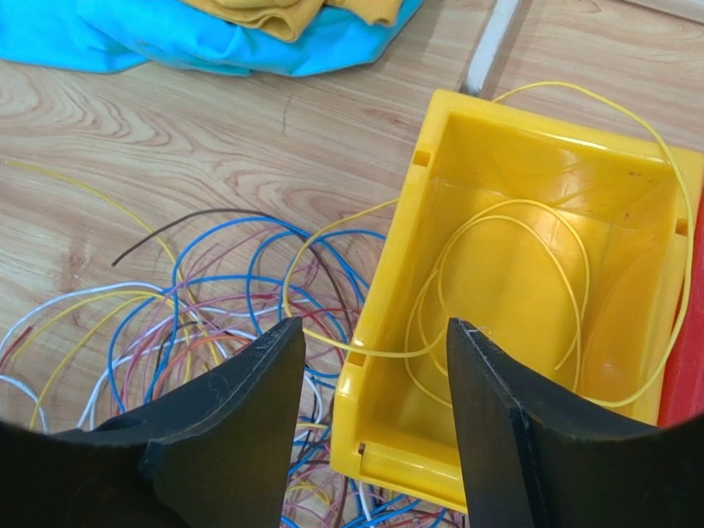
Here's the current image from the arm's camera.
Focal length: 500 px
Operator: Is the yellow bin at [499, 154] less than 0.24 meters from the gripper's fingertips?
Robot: Yes.
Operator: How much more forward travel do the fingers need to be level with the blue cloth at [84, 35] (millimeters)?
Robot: I'd say 240 millimeters.
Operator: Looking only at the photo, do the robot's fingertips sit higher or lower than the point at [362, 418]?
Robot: In the photo, the robot's fingertips appear higher than the point at [362, 418].
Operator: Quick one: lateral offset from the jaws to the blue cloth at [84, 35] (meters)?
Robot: Looks like 0.190 meters to the left.
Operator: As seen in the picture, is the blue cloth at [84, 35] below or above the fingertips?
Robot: The blue cloth at [84, 35] appears above the fingertips in the picture.
